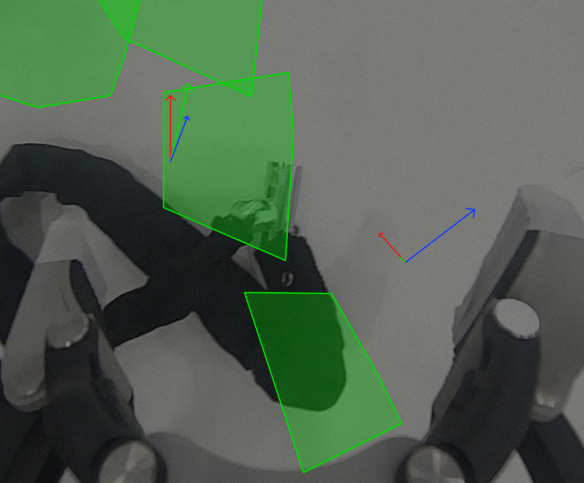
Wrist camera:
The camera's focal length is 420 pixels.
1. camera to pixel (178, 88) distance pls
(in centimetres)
20.5 cm, roughly.
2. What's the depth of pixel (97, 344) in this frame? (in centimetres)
Close to 8.7 cm.
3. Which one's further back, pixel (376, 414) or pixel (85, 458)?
I'd go with pixel (376, 414).
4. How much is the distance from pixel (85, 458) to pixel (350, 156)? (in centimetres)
18.3 cm
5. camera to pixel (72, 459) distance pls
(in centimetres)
That's 7.0 cm.
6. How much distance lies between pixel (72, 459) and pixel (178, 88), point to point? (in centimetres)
17.8 cm
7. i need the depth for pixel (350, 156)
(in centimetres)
Pixel (350, 156) sits about 21.9 cm away.
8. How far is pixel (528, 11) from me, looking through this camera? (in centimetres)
Maybe 21.3 cm.
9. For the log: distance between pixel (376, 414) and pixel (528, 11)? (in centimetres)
Somewhere around 23.4 cm.
